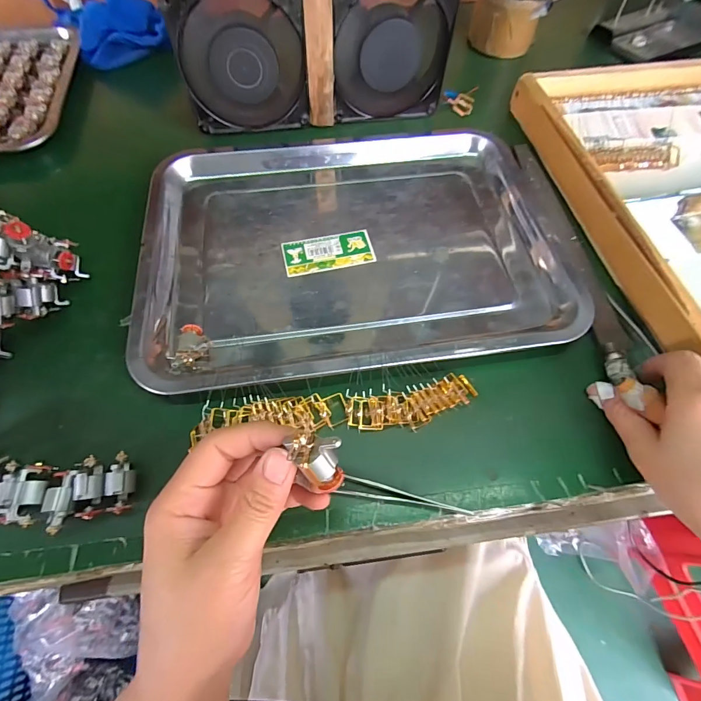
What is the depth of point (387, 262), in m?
0.323
